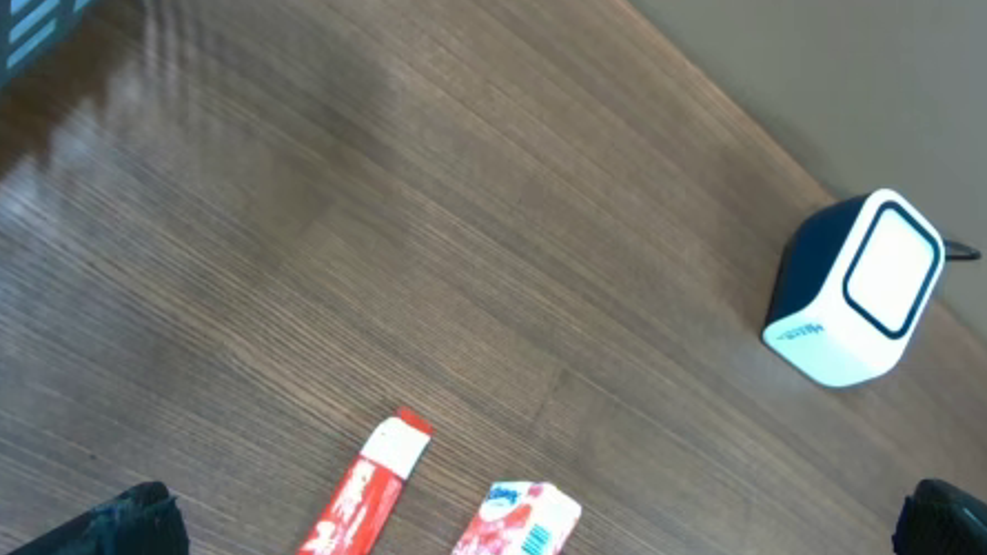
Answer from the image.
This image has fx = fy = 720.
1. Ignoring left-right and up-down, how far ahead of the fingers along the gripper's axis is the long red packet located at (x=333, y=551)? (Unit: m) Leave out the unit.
0.166
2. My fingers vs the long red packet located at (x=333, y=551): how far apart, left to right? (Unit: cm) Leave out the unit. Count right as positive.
-9.6
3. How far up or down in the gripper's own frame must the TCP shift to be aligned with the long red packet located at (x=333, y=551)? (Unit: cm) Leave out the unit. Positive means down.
18.9
